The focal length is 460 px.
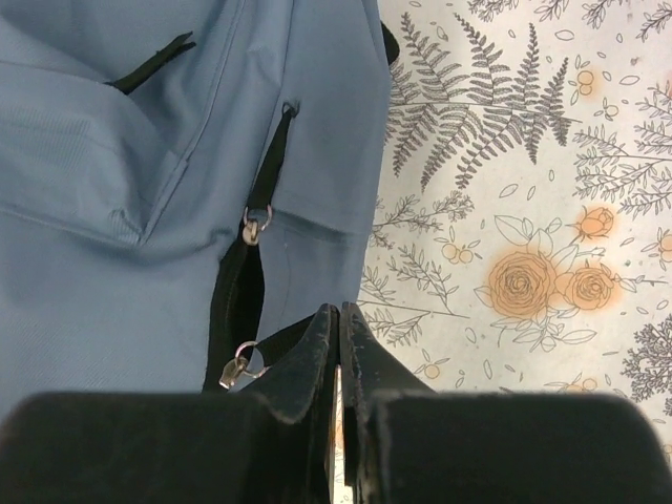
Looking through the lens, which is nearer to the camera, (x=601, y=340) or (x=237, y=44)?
(x=237, y=44)

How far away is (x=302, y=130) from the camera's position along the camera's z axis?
23.3 centimetres

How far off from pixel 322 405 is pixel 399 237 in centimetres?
21.4

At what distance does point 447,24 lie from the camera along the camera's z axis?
260 millimetres

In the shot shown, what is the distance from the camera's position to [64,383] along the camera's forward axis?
0.232m

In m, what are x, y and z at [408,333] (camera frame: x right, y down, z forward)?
(0.046, 0.051, 0.284)

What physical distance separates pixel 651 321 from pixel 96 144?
1.073 ft

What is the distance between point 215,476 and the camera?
0.031 m

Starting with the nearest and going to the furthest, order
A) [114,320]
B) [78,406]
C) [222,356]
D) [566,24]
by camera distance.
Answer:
1. [78,406]
2. [222,356]
3. [114,320]
4. [566,24]

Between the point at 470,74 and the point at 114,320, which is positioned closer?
the point at 114,320

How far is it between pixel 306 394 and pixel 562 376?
0.256m

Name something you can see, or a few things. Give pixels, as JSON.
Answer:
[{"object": "metal ring", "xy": [242, 362]}]

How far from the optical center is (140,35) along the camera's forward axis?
247mm

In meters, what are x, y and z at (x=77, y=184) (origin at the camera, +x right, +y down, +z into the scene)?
(-0.128, -0.034, 0.226)

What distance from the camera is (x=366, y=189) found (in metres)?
0.243

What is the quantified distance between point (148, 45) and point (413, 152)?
0.158 metres

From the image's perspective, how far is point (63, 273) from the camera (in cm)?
23.2

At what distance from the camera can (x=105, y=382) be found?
0.226 metres
